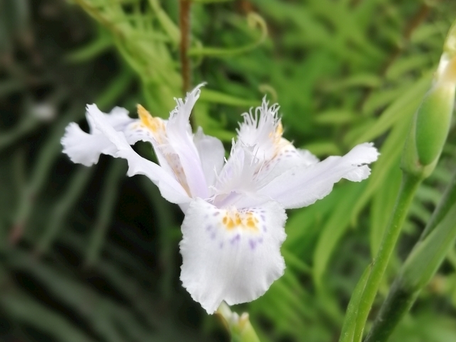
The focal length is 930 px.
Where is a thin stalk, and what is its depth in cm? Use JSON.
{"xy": [367, 289], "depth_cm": 13.7}
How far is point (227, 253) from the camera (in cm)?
13.8
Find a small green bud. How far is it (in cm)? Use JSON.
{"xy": [432, 118], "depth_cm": 12.9}
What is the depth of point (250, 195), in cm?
15.4
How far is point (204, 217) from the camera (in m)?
0.141
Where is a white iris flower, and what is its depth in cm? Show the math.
Pixel: (221, 190)
Opposite edges: (70, 124), (285, 219)
Size in pixels = sqrt((285 - 70)**2 + (219 - 124)**2) = 235 px
Actual size ~ 3.8 cm
Distance = focal length * actual size / size in pixels = 930 * 3.8 / 235 = 15.0 cm
